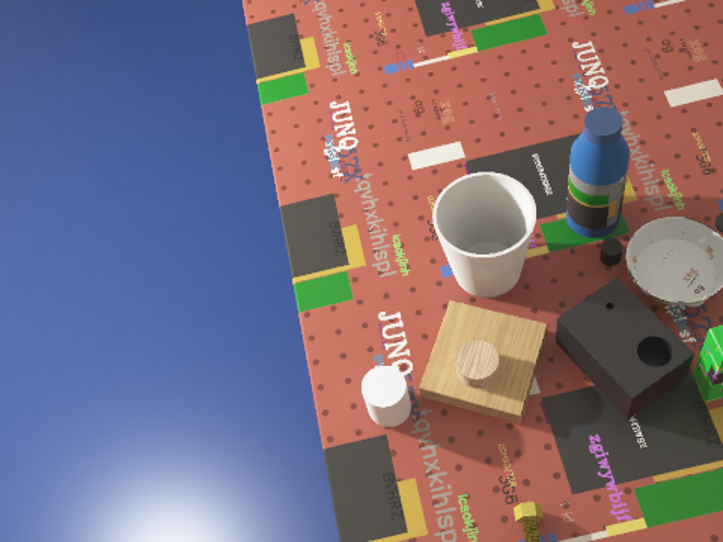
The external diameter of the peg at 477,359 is 0.04 metres.
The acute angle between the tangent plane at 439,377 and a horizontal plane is 0°.
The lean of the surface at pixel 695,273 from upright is 90°.
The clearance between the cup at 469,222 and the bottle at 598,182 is 0.04 metres.
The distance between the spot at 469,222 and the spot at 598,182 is 0.12 metres.
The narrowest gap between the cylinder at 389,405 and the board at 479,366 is 0.01 metres.
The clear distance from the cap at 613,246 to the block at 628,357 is 0.04 metres.
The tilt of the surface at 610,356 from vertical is 90°.
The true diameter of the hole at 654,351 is 0.03 metres.
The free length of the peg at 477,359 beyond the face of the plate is 0.02 metres.
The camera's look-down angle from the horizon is 58°.
